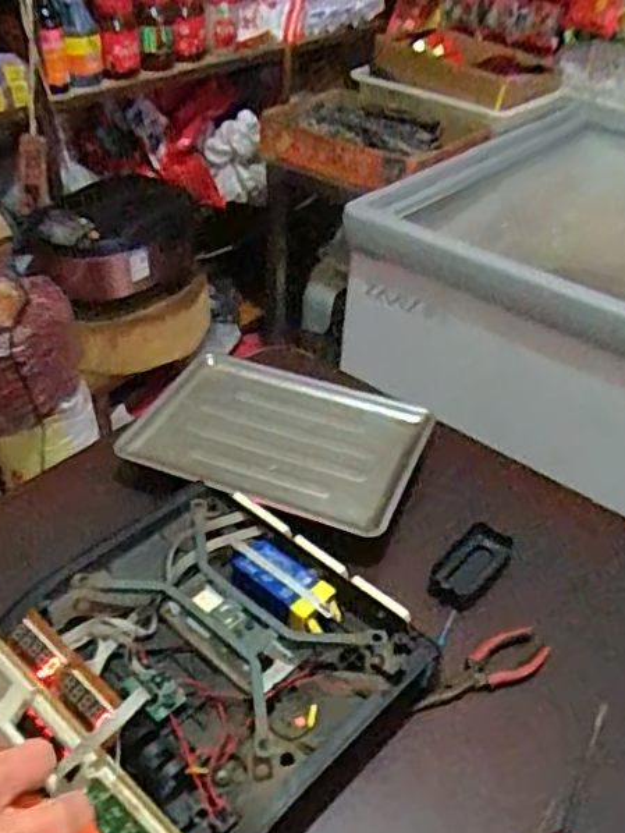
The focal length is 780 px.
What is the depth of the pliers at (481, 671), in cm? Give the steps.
Opposite edges: (414, 705), (544, 665)
Physical size parallel to the image plane ≈ 13.0 cm
Size in the image = √((544 - 414)² + (705 - 665)²) = 136 px
Distance = focal length × physical size / size in the image = 780 × 13.0 / 136 = 74.6 cm
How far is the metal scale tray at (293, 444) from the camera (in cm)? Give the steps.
Opposite edges: (158, 396), (412, 476)
Physical size parallel to the image plane ≈ 32.9 cm
Size in the image = √((412 - 158)² + (476 - 396)²) = 266 px
Distance = focal length × physical size / size in the image = 780 × 32.9 / 266 = 96.5 cm
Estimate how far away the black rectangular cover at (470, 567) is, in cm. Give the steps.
Opposite edges: (500, 532), (438, 602)
Physical size parallel to the image plane ≈ 10.3 cm
Size in the image = √((500 - 438)² + (602 - 532)²) = 94 px
Distance = focal length × physical size / size in the image = 780 × 10.3 / 94 = 85.5 cm
